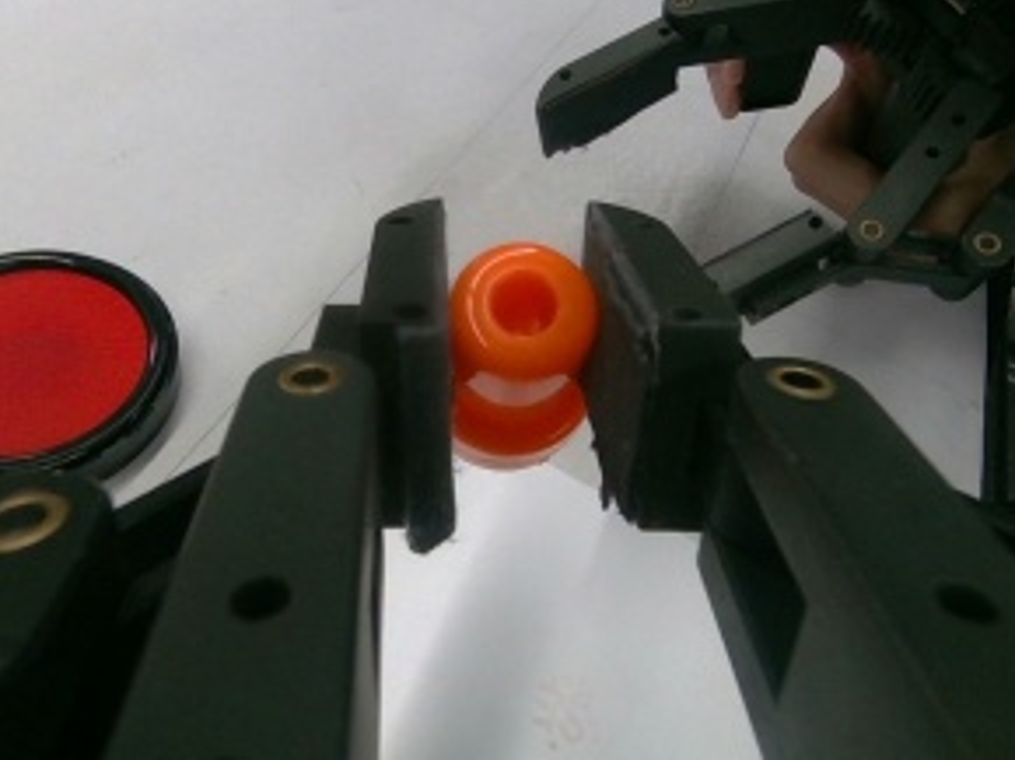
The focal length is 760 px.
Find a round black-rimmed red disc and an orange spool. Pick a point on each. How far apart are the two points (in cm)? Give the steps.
Round black-rimmed red disc: pixel (22, 358), depth ≈ 18.0 cm
Orange spool: pixel (519, 292), depth ≈ 10.5 cm
Offset across the image ≈ 11.3 cm
Depth offset = 18.0 - 10.5 = 7.5 cm
Distance = √(offset across the image² + depth offset²) = √(11.3² + 7.5²) = 13.6 cm
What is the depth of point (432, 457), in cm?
8.7
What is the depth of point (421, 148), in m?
0.275
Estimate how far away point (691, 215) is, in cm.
28.3
